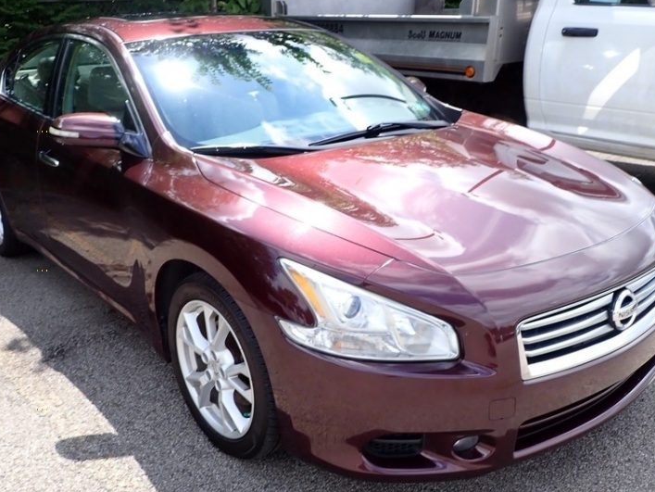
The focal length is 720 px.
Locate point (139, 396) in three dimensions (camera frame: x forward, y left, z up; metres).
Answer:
(3.26, 0.87, -0.69)

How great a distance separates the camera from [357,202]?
2.60 metres

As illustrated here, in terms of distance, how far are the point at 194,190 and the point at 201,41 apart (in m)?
1.12

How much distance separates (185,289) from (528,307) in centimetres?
127

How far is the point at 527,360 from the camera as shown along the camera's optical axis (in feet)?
7.28

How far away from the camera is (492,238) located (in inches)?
95.5

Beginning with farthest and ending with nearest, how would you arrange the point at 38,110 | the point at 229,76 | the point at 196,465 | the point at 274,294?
1. the point at 38,110
2. the point at 229,76
3. the point at 196,465
4. the point at 274,294

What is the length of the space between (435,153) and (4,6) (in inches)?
217

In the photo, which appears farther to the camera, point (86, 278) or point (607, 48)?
point (607, 48)

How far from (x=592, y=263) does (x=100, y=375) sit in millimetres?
2315

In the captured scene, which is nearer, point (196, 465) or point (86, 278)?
point (196, 465)

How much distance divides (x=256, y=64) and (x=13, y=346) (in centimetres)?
197

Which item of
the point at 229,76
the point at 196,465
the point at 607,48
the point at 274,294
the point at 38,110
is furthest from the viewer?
the point at 607,48

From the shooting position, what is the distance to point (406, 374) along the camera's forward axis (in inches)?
84.9

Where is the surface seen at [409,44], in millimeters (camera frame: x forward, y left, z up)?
(5967, -657, 1633)

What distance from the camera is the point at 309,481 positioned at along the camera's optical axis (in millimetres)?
2669

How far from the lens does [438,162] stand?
302 centimetres

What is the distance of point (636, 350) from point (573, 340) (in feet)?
1.06

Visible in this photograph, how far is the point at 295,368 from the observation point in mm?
2281

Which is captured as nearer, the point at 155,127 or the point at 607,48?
the point at 155,127

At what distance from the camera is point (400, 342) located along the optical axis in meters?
2.18

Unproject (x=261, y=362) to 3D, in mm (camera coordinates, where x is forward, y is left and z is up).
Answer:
(2422, 223, -396)

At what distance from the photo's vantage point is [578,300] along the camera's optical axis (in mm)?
2298
